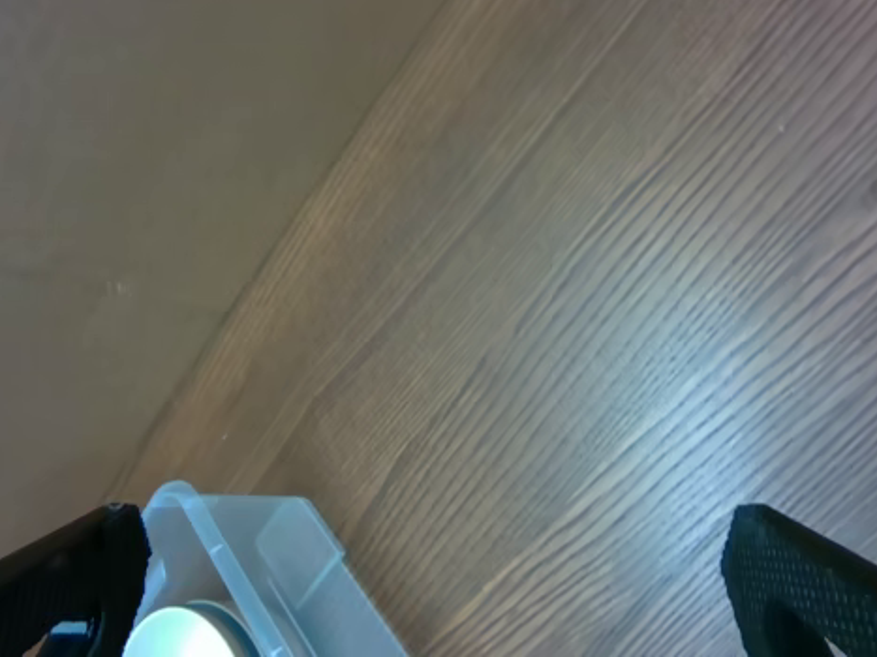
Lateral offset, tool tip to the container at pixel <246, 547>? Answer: 13.1 cm to the left.
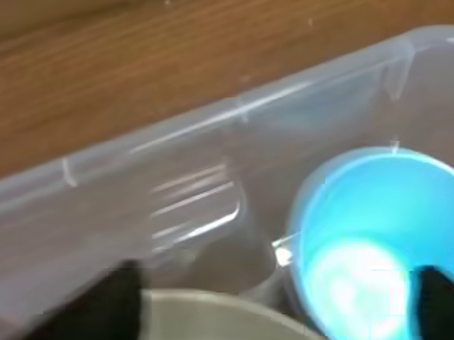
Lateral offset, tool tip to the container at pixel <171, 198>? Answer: 3.6 cm to the left.
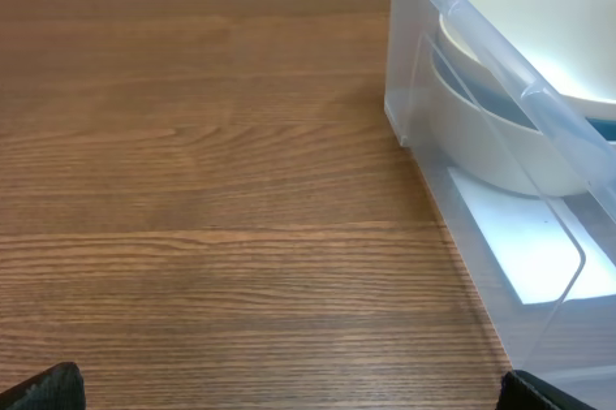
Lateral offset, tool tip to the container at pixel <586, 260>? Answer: 18.6 cm to the right.
